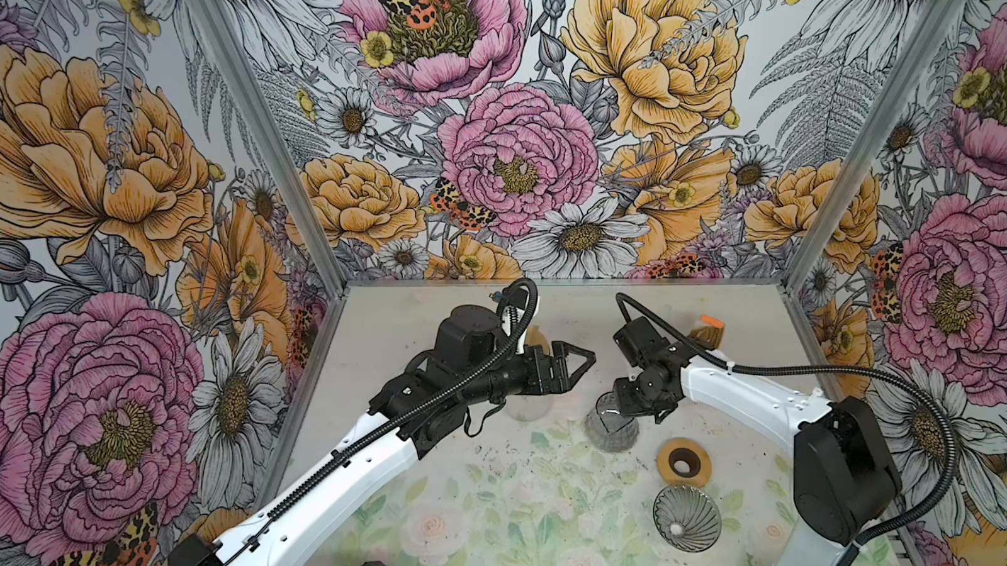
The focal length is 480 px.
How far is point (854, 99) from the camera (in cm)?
93.5
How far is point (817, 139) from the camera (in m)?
1.001
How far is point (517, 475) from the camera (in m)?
0.913
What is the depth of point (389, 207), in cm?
111.4
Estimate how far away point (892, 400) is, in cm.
93.3
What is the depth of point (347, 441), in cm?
48.2
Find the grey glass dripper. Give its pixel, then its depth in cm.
(686, 516), 82.9 cm
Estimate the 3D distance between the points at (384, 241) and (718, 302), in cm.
86.2
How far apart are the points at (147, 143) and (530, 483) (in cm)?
80.5
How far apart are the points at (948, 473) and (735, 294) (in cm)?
83.2
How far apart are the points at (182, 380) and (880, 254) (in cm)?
128.6
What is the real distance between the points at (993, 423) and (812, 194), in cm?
58.9
